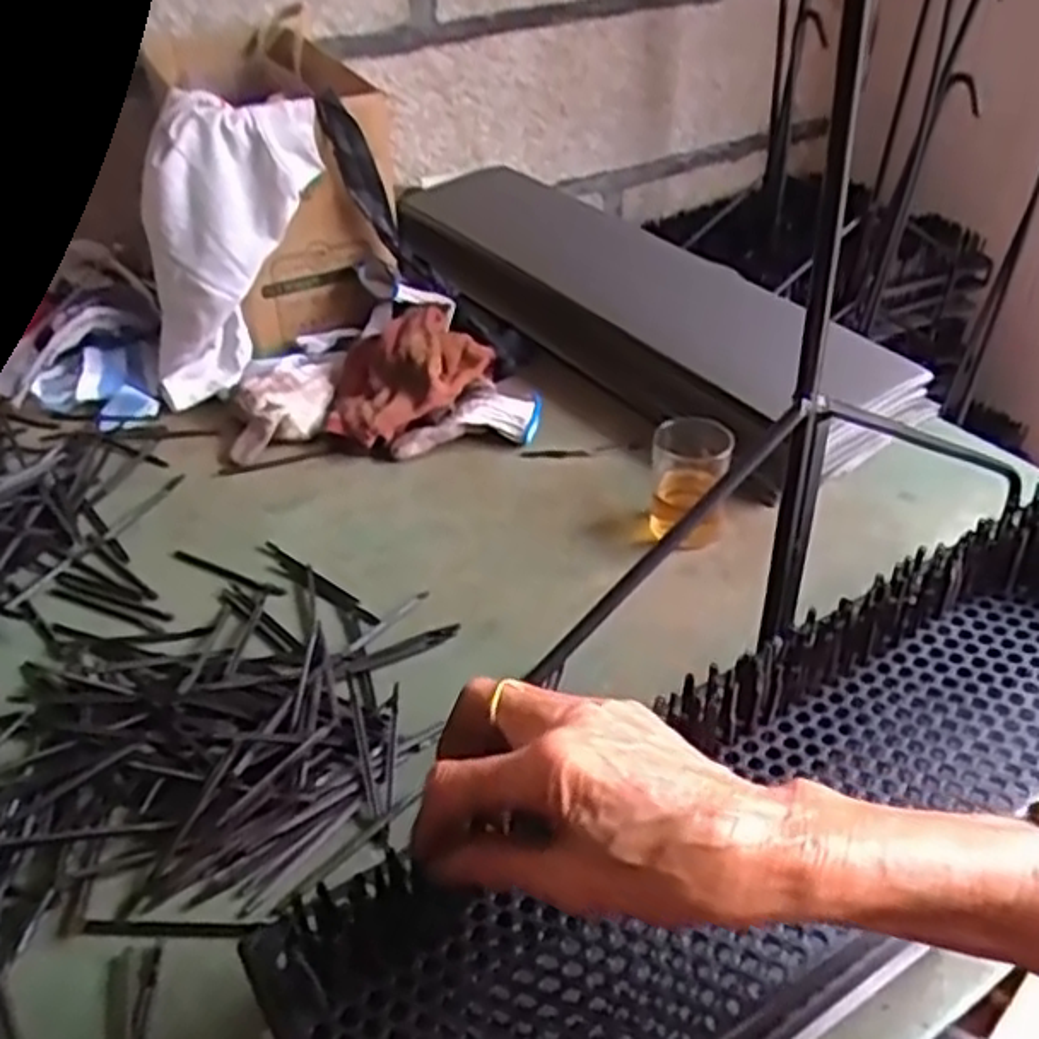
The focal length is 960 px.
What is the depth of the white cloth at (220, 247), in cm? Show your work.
Opposite edges: (204, 90), (178, 412)
Physical size ≈ 28.8 cm
Size in pixels = √((204 - 178)² + (412 - 90)²) = 323 px
Distance = focal length · physical size / size in pixels = 960 · 28.8 / 323 = 85.6 cm
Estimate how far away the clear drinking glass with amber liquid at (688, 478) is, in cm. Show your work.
Opposite edges: (708, 418), (684, 548)
Physical size ≈ 9.8 cm
Size in pixels = √((708 - 684)² + (548 - 418)²) = 132 px
Distance = focal length · physical size / size in pixels = 960 · 9.8 / 132 = 71.3 cm
